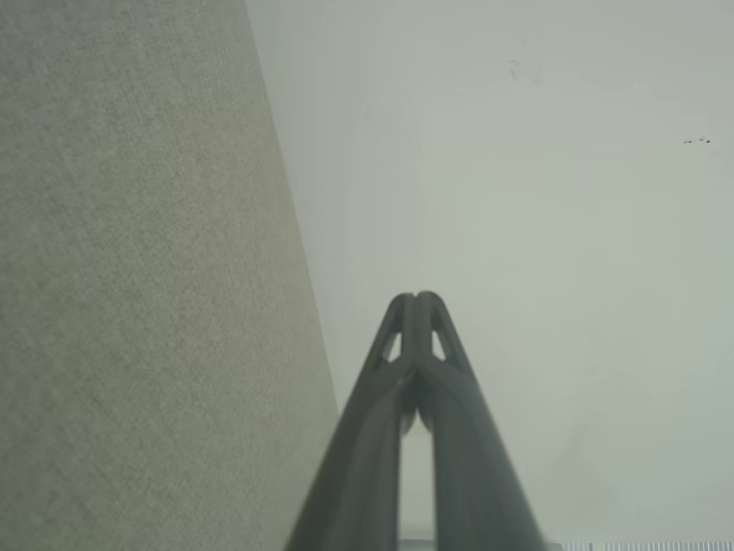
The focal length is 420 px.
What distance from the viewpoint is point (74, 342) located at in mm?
176

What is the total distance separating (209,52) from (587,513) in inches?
38.55

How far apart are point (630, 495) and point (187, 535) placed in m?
0.850

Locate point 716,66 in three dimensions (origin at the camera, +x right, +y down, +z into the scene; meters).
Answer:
(0.415, -0.252, 0.435)

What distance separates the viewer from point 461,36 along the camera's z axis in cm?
48.6

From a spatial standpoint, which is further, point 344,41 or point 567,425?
point 567,425

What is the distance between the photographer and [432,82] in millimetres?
514

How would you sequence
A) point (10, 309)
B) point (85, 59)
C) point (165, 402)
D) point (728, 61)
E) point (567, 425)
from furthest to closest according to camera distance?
1. point (567, 425)
2. point (728, 61)
3. point (165, 402)
4. point (85, 59)
5. point (10, 309)

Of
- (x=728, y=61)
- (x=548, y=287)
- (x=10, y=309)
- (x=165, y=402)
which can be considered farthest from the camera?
(x=548, y=287)

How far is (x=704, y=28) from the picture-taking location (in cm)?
42.3

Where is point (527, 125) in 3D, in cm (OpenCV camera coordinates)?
(20.4, -19.3, 51.2)

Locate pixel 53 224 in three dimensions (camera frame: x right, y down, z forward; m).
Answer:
(-0.113, -0.019, 0.168)

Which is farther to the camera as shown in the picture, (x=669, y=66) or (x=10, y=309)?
(x=669, y=66)

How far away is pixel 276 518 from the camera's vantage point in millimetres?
346

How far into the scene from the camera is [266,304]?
1.119ft

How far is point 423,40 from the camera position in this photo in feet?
1.629

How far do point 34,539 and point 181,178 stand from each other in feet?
0.552

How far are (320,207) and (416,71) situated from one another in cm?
22.8

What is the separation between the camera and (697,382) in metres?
0.622

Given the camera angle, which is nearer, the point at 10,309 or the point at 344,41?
the point at 10,309

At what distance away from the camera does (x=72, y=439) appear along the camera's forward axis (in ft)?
0.575

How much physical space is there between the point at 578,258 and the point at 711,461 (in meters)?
0.506

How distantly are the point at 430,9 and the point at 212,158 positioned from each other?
0.357 m
